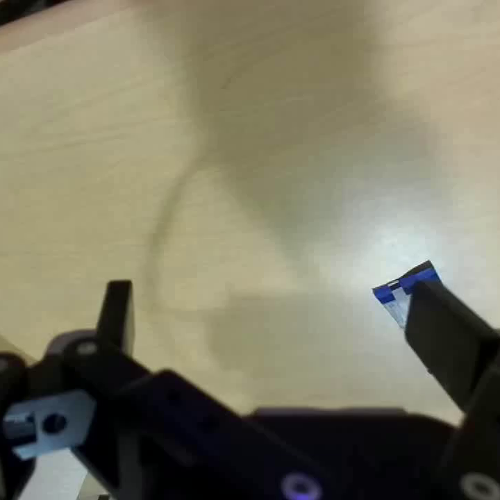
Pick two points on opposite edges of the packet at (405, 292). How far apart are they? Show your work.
Physical span ≈ 7.1 cm
Edge pixels: (387, 309), (434, 268)
Span in pixels = √((434 - 387)² + (309 - 268)²) = 62 px
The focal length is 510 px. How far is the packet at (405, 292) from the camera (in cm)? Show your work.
Depth = focal length · physical span / span in pixels = 510 · 7.1 / 62 = 58.4 cm
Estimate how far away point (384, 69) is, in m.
0.49
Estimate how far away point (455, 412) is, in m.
0.67
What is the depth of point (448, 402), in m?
0.67
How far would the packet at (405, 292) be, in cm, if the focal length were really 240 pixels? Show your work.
Depth = focal length · physical span / span in pixels = 240 · 7.1 / 62 = 27.5 cm
